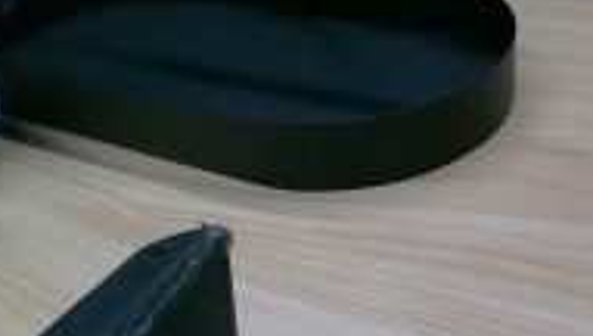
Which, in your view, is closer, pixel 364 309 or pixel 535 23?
pixel 364 309

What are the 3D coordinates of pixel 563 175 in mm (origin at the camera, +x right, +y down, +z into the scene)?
(101, 2, 244)

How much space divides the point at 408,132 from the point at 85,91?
0.138 meters

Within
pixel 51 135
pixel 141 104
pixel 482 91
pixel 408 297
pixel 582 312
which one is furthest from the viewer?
pixel 51 135

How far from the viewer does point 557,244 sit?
0.703 feet

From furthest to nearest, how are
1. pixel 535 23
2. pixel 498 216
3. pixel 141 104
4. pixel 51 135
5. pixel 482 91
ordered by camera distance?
1. pixel 535 23
2. pixel 51 135
3. pixel 141 104
4. pixel 482 91
5. pixel 498 216

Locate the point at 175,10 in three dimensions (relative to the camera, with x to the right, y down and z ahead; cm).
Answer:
(-6.8, -9.2, 43.4)

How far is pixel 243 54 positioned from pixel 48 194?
12.6cm

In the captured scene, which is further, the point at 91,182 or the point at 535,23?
the point at 535,23

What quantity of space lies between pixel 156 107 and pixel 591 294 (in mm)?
178

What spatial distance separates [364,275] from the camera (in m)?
0.220

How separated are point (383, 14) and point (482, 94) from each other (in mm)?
132

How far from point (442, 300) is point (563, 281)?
0.128ft

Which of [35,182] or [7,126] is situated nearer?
[35,182]

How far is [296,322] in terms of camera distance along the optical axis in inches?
8.22

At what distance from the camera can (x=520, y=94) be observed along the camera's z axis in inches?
11.71

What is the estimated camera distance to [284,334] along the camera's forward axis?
206 mm

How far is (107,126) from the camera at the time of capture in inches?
12.23

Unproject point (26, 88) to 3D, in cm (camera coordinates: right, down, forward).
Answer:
(-11.5, -3.3, 33.1)

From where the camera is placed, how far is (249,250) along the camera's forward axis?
0.794 feet

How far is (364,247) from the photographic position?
0.760 ft

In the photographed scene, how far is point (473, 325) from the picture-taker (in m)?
0.193

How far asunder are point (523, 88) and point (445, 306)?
0.462 ft
